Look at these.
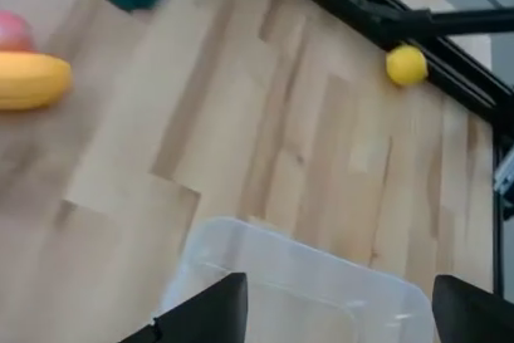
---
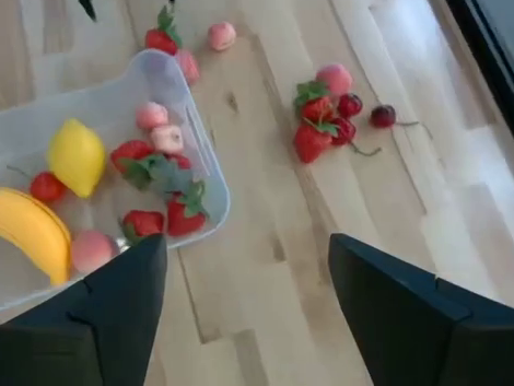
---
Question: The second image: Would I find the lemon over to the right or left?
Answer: Left

